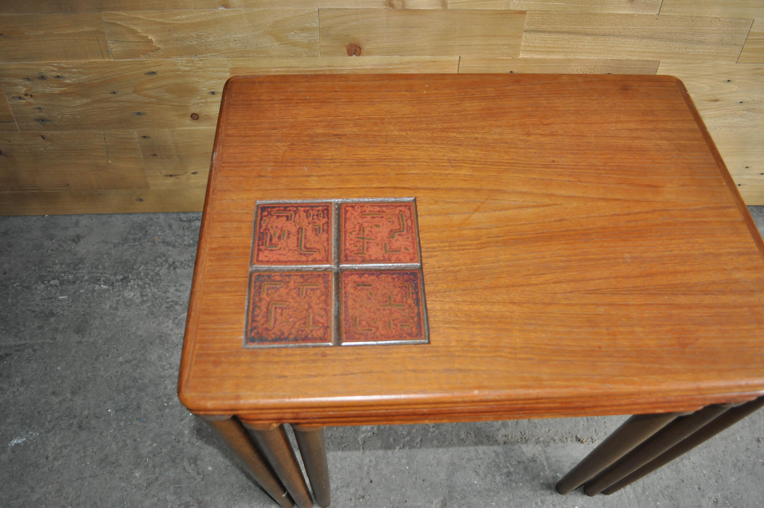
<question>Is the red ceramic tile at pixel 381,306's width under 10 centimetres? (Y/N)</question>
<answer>Y</answer>
